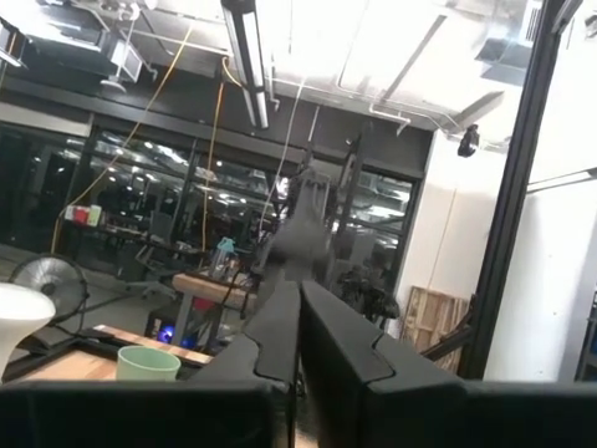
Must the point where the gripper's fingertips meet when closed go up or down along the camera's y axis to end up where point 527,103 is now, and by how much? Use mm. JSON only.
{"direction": "up", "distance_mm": 248}

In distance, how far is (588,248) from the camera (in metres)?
3.83

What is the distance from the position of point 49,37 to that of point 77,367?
4373mm

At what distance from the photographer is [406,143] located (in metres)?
4.85

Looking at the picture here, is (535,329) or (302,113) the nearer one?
(535,329)

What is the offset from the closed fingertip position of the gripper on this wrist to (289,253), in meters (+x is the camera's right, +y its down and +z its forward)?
(-0.013, 0.012, 0.335)

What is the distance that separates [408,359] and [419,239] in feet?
16.01

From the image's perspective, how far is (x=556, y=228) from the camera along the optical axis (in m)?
3.86

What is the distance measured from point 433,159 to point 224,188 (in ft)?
8.00

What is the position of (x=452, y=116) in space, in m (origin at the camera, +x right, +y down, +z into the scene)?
(1.632, -1.153, 4.451)

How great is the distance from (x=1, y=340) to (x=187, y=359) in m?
0.47

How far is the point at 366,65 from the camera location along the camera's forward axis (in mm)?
3871

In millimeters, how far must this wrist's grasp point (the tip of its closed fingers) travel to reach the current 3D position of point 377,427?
56

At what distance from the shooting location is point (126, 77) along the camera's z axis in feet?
14.84

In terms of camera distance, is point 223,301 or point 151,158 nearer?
point 223,301

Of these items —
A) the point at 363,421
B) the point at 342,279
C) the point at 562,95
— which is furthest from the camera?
the point at 562,95

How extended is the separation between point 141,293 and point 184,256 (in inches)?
28.89

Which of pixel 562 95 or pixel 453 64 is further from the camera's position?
pixel 453 64

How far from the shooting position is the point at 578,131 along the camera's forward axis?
11.552 ft

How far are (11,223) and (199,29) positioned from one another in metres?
2.94

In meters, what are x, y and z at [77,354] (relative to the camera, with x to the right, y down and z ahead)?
(-0.407, 0.240, 0.707)

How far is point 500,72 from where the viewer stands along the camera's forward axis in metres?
2.92

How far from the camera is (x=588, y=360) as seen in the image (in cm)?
405.5

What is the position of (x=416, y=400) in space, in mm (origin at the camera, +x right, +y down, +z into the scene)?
(13, 20, 46)

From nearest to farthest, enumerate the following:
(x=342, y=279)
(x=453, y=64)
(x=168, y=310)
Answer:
1. (x=168, y=310)
2. (x=342, y=279)
3. (x=453, y=64)

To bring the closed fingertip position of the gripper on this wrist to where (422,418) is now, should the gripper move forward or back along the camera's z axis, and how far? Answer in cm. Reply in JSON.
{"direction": "back", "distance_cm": 6.6}

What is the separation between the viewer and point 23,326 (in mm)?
368
